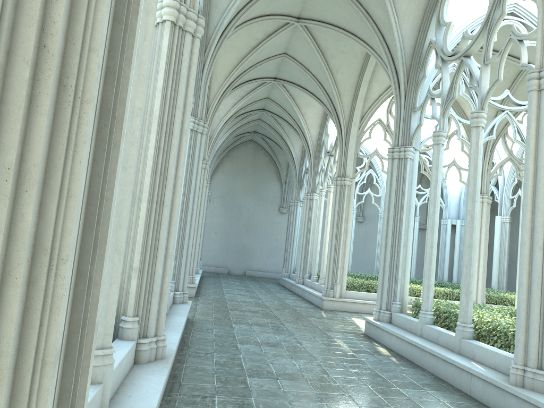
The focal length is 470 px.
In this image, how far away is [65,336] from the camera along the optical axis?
1503 mm

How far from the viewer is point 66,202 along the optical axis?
1.19m

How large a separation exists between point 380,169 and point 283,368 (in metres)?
18.6

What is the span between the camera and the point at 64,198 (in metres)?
1.18

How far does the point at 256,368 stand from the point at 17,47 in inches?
229

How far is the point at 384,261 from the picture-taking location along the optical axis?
9999mm

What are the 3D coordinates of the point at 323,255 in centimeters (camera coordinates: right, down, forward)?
(178, 178, 1623)

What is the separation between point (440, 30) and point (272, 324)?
691 centimetres

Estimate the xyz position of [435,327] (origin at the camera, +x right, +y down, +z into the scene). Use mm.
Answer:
(2766, 2084, 7950)

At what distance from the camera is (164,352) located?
4.88m

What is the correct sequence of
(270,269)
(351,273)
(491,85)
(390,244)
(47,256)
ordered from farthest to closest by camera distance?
(270,269) → (351,273) → (390,244) → (491,85) → (47,256)

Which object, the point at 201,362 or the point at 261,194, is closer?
the point at 201,362

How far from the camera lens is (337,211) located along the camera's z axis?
1460 centimetres

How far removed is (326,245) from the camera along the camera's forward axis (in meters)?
16.3

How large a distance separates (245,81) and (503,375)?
40.7 ft

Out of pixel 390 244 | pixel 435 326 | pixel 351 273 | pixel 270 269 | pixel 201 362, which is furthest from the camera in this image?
pixel 270 269

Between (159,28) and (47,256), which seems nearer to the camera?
(47,256)

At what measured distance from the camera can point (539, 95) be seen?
565cm

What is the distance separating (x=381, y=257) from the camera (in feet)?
32.9

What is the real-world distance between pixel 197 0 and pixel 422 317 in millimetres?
6271

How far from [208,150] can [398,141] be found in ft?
33.1

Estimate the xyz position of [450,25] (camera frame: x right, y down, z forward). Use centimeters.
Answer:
(334, -335, 883)
